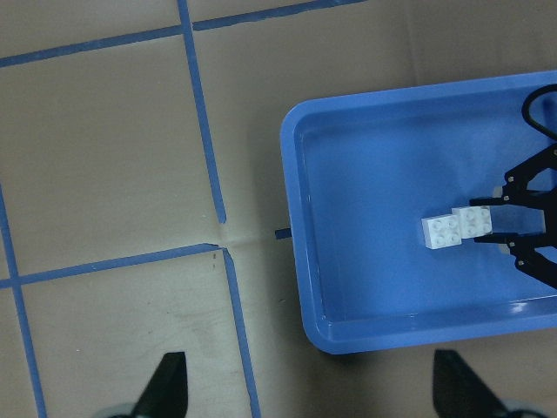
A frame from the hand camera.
To land the fingertips on the block at x=441, y=231, translate the gripper 0.158 m right, 0.007 m up and 0.269 m forward.
